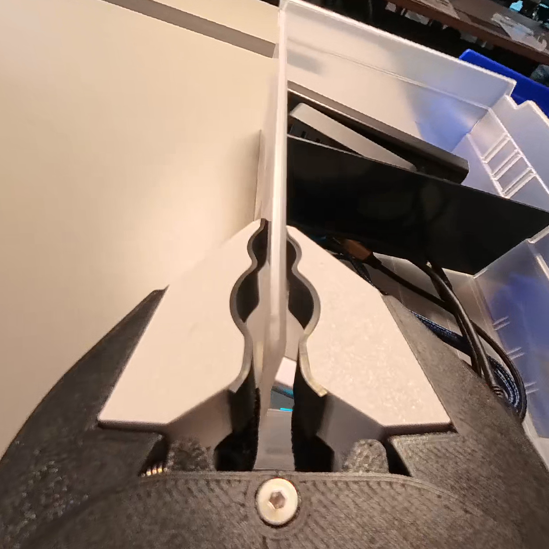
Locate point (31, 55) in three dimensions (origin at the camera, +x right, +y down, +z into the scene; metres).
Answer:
(-0.202, -0.184, 0.289)

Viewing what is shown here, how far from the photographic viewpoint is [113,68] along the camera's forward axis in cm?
31.3

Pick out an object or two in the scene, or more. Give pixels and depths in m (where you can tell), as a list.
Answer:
- pale table [40, 157]: 0.232 m
- clear plastic bin [404, 66]

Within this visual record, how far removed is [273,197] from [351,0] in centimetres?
176.1

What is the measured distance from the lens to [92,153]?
9.77 inches

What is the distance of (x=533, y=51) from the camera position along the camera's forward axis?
1.517 metres

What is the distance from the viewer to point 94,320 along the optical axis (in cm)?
18.4

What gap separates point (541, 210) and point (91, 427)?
273mm

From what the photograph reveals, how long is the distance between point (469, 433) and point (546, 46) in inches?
91.02

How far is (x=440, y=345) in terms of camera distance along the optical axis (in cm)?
8.3

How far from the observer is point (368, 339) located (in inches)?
3.30

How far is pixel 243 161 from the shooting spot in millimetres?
292

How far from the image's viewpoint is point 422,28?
1520 millimetres

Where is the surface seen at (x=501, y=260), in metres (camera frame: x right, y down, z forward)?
(0.174, -0.012, 0.266)

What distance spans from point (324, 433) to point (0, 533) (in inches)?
2.12
